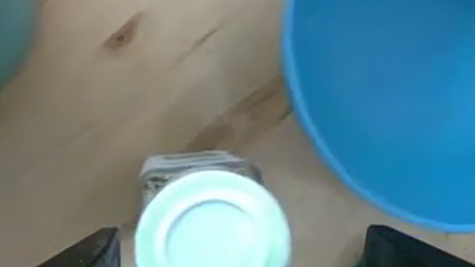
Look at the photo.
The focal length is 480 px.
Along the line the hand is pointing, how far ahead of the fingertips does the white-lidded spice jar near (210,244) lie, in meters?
around 0.023 meters
